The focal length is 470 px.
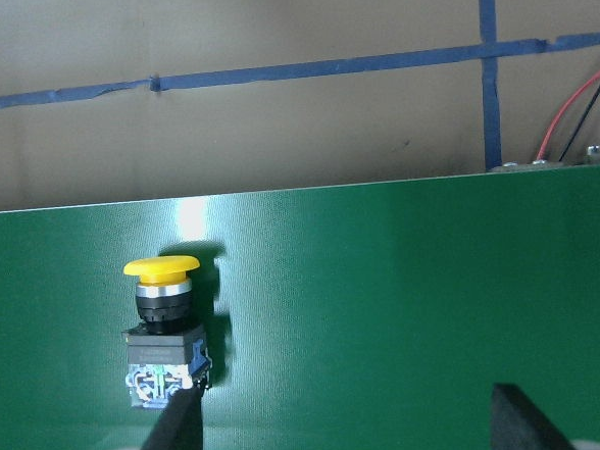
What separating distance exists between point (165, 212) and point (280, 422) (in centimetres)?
13.5

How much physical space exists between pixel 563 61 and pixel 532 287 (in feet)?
0.517

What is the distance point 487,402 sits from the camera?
0.242 metres

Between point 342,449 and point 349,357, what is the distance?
4.9 centimetres

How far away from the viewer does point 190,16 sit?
350 mm

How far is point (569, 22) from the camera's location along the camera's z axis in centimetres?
30.0

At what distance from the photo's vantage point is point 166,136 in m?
0.353

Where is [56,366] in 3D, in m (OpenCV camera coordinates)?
(-0.148, 0.087, 0.291)

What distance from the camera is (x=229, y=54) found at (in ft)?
1.128

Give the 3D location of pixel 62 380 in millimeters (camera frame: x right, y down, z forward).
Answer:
(-144, 94, 290)

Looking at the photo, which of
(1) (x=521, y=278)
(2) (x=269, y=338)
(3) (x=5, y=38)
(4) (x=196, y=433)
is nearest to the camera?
(4) (x=196, y=433)

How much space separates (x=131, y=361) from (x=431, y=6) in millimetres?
289

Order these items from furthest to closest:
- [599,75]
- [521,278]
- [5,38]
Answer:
[5,38] > [599,75] > [521,278]

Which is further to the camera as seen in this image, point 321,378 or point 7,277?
point 7,277

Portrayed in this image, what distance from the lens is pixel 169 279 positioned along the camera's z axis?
26.1 centimetres

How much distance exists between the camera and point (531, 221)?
240 mm

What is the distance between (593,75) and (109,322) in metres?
0.337

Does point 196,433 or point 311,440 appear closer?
point 196,433

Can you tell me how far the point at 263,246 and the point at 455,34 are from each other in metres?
0.192

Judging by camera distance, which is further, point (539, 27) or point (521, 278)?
point (539, 27)

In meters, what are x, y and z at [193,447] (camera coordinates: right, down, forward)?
(-0.031, 0.064, 0.137)

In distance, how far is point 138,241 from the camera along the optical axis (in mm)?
282

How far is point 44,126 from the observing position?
14.65 inches
